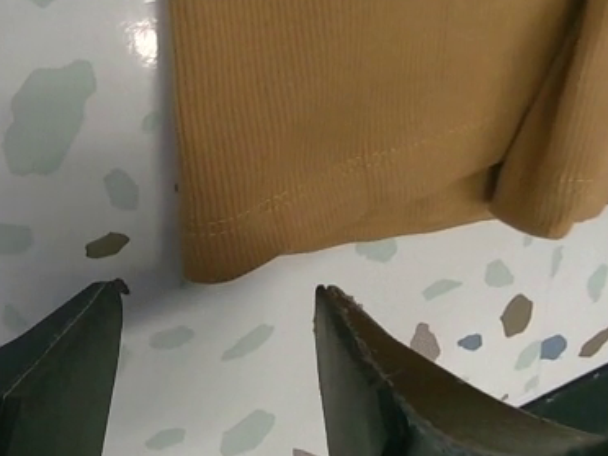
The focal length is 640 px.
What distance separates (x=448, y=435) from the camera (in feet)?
0.224

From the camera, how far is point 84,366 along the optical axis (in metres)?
0.111

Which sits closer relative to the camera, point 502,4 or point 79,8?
point 79,8

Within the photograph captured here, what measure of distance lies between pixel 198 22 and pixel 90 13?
0.072 feet

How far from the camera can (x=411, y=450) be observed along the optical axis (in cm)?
6.8

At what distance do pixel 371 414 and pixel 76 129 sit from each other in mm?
87

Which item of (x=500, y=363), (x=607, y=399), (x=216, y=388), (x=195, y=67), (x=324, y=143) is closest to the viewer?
(x=195, y=67)

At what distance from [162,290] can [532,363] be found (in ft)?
0.525

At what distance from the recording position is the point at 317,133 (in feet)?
0.496

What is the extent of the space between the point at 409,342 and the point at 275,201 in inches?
3.48

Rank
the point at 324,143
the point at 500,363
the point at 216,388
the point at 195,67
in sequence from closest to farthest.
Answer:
the point at 195,67 < the point at 324,143 < the point at 216,388 < the point at 500,363

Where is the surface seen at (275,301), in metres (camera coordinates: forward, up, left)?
(0.182, -0.021, 0.008)

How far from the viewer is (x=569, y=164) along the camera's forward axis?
0.547 feet

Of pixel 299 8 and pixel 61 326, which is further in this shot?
pixel 299 8

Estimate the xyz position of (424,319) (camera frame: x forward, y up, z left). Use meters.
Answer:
(0.216, -0.030, -0.039)

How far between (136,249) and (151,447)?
6.6 centimetres

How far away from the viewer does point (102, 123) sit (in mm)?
135

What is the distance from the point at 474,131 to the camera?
0.174 m

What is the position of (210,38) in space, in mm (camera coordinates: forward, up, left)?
(132, 40, 20)

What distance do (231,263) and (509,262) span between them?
4.35 inches

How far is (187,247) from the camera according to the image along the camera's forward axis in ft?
0.488

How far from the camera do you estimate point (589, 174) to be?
0.167 meters

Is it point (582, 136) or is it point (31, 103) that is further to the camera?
point (582, 136)
